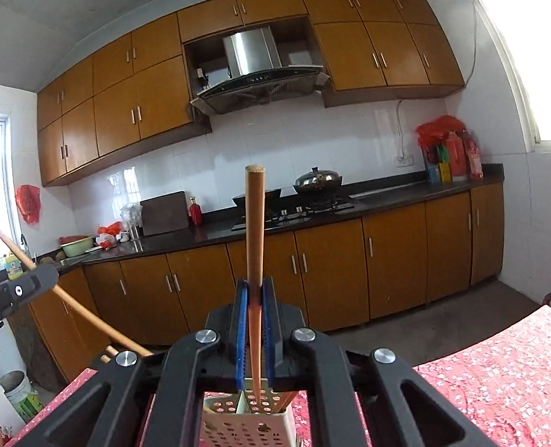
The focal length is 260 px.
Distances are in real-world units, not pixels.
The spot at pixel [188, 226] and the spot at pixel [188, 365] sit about 1.91 metres from each other.
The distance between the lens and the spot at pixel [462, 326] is 1.13 metres.
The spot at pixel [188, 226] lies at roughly 1.87 metres from the camera.
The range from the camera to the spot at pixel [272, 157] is 1.84 metres.
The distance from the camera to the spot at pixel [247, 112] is 1.80 metres.
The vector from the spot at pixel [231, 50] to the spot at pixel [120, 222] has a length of 1.66 metres.
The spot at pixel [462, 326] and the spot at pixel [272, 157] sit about 1.72 metres from each other.
